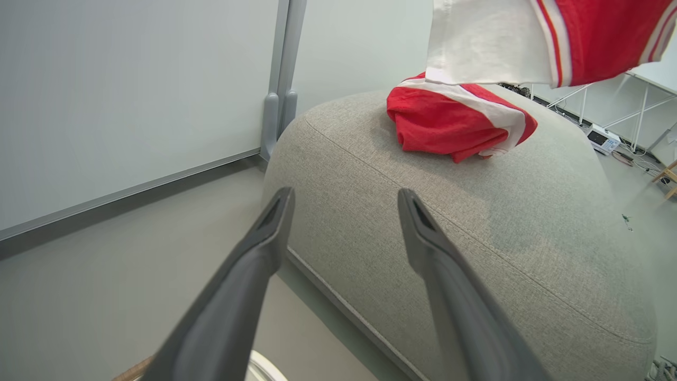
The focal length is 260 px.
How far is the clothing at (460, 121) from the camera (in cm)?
34.5
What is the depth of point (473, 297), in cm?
6.3
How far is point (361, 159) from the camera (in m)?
0.344
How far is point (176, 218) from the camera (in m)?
0.560
